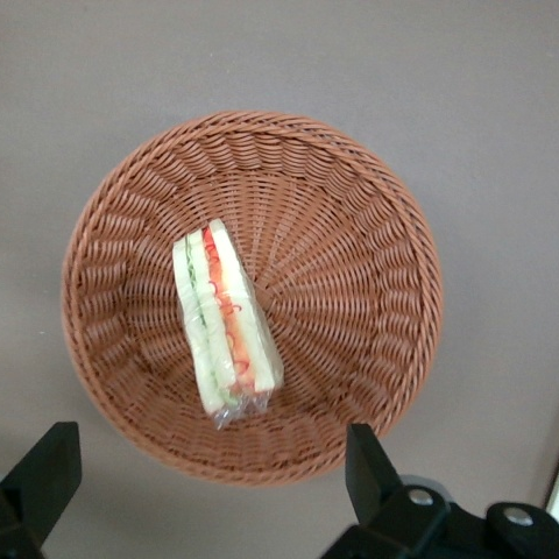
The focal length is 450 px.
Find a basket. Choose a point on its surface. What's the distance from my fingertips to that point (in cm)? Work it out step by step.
Where the fingertips would meet: pixel (216, 430), depth: about 16.3 cm
Basket: pixel (363, 292), depth: about 38.4 cm
Forward = object depth - fingertip depth = 38.4 - 16.3 = 22.1 cm
Right of the fingertips: about 10.9 cm
Down from the fingertips: about -4.6 cm
Distance = sqrt(forward^2 + right^2 + down^2) = sqrt(22.1^2 + 10.9^2 + (-4.6)^2) = 25.1 cm
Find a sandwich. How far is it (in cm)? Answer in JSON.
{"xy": [223, 323], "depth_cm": 30.1}
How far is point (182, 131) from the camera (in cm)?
32.8
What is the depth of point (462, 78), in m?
0.369
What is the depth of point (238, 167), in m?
0.375
